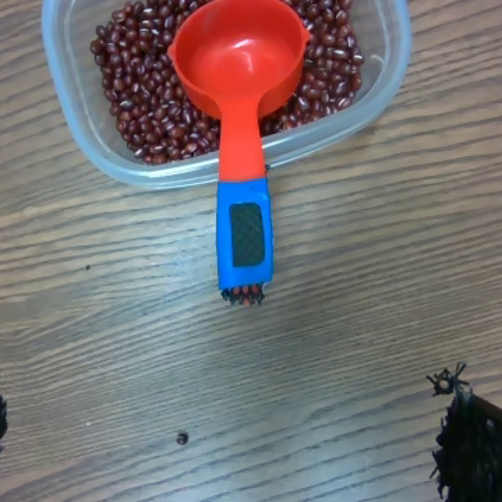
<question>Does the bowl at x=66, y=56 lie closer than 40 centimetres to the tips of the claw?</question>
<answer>Yes.</answer>
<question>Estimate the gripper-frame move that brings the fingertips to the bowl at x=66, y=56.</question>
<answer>7.6 centimetres left, 6.6 centimetres up, 15.3 centimetres forward.</answer>
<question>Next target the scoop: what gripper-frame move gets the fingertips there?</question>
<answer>0.6 centimetres right, 7.4 centimetres up, 19.2 centimetres forward.</answer>
